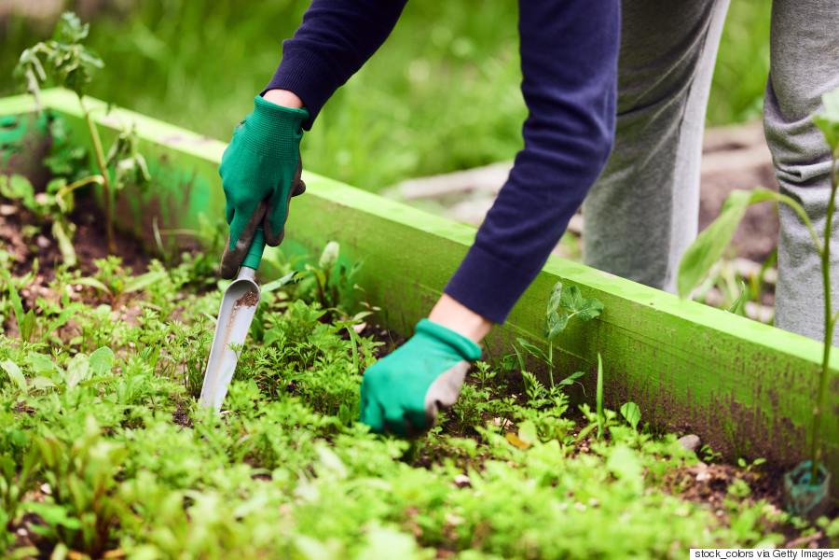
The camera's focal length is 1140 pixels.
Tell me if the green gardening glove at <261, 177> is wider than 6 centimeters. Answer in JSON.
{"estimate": true}
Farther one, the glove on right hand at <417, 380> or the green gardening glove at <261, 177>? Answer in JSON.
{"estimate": "green gardening glove"}
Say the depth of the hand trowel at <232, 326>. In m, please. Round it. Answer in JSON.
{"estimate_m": 1.27}
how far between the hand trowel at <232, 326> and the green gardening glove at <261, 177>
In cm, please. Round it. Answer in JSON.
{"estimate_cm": 17}
